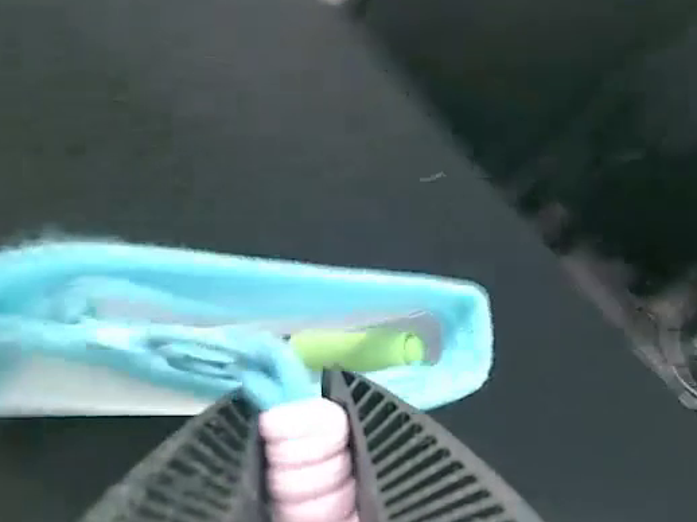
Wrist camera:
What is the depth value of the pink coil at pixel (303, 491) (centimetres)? Depth: 10.3 centimeters.
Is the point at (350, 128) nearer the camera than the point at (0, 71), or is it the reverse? Should be the point at (0, 71).
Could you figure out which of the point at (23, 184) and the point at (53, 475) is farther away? It's the point at (23, 184).
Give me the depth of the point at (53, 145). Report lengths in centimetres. 38.2 centimeters.
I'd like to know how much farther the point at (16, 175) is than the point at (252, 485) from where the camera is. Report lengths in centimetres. The point at (16, 175) is 26.8 centimeters farther back.
